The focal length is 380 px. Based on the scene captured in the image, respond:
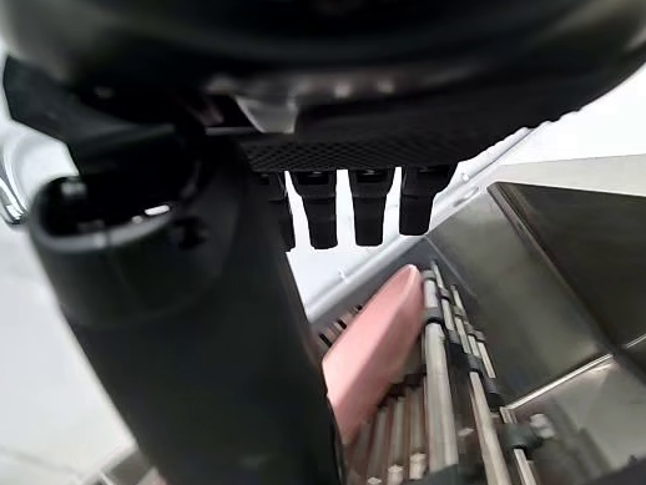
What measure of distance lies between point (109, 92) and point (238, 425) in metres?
0.06

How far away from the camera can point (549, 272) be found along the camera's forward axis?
33.3 centimetres

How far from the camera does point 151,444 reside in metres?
0.07

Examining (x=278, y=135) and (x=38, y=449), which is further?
(x=38, y=449)

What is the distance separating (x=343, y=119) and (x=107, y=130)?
3.4 centimetres

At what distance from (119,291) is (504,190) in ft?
1.11

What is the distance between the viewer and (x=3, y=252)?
684mm

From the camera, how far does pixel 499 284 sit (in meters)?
0.35

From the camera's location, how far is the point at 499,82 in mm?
53

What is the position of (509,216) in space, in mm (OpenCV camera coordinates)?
(171, -24, 337)

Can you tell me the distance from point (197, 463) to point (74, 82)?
0.208 ft

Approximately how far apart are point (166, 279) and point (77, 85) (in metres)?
0.03

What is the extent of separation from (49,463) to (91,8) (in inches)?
41.27

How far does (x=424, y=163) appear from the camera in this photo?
79 mm

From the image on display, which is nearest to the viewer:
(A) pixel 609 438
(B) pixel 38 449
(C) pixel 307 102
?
(C) pixel 307 102

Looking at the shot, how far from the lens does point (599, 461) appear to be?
26.0 centimetres

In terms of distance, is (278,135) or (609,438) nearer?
(278,135)

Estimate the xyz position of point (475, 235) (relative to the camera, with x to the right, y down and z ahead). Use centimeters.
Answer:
(14.6, -0.7, 35.3)

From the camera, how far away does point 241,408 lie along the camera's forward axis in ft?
0.21

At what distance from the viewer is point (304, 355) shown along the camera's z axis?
7.0cm

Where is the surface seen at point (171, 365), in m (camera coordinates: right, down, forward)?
(-0.023, 0.019, 0.058)

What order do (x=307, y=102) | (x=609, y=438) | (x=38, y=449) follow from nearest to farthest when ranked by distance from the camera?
(x=307, y=102)
(x=609, y=438)
(x=38, y=449)

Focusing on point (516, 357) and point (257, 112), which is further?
point (516, 357)
